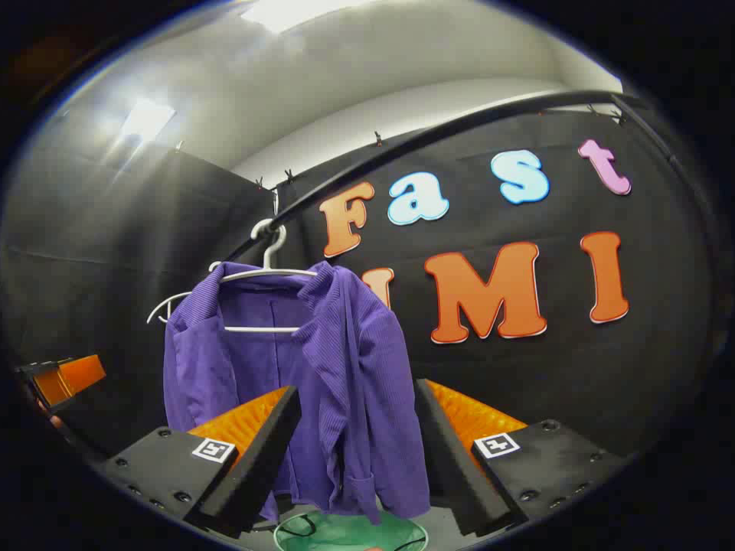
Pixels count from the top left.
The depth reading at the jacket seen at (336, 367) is 11.5 inches.
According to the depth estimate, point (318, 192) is 11.8 inches from the camera.
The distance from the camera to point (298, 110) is 78.8 inches.
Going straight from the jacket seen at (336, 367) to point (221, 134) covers 122.4 inches.
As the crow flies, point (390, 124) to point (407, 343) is 79.4 inches.
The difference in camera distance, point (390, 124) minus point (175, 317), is 56.8 inches.
